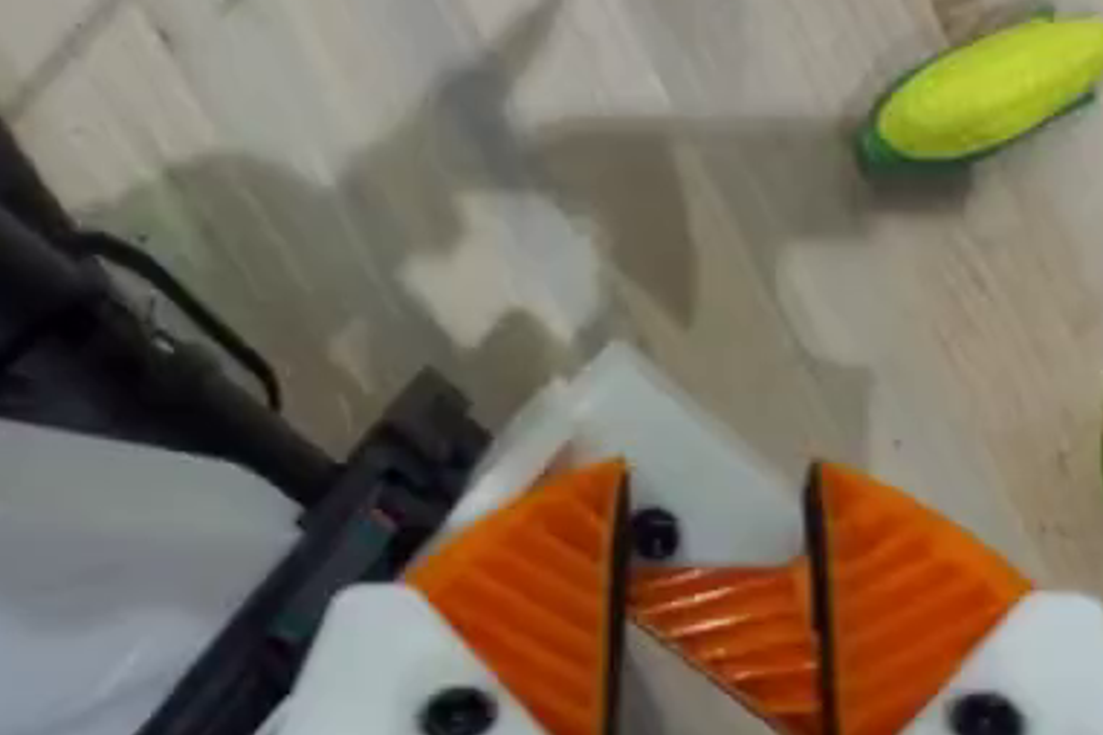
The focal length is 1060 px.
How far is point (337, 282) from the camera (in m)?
0.365
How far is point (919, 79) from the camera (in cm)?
33.5
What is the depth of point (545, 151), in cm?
35.8
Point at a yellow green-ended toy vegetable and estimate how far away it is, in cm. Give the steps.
Position in the image: (991, 88)
Opposite edges: (961, 41), (1014, 141)
Size in the image = √((1014 - 961)² + (141 - 41)²) = 113 px
Real size ≈ 3.6 cm
Distance from the camera = focal length × real size / size in the image = 1060 × 3.6 / 113 = 33.8 cm
